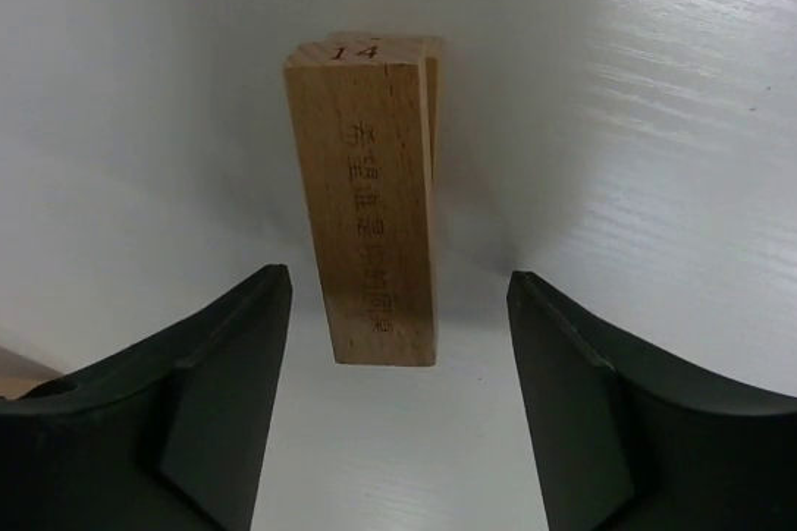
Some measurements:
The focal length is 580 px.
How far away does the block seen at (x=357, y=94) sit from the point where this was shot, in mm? 102 mm, roughly.
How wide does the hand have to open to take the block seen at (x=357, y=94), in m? Looks like 0.024 m.
